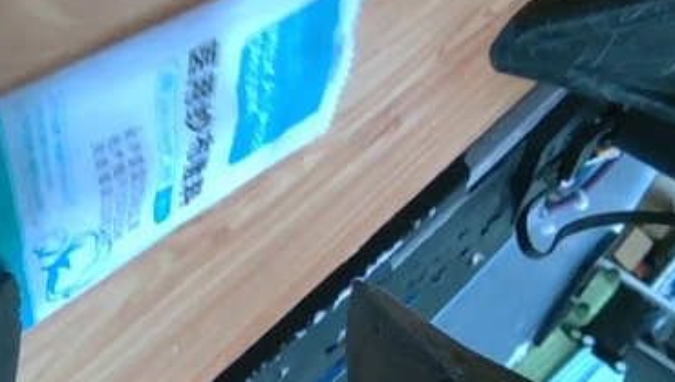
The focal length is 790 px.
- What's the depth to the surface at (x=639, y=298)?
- It's roughly 429.3 centimeters from the lens.
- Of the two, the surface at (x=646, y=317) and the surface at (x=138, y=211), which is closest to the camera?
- I'd say the surface at (x=138, y=211).
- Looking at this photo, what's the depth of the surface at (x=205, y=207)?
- I'd say 18.4 centimeters.
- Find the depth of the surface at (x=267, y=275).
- Close to 24.1 centimeters.
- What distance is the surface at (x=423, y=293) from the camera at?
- Maybe 39.5 centimeters.
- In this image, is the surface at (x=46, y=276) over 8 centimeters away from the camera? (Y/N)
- Y.
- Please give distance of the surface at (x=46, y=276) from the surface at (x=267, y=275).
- Somewhere around 9.9 centimeters.
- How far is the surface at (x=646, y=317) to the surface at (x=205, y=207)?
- Somewhere around 430.5 centimeters.
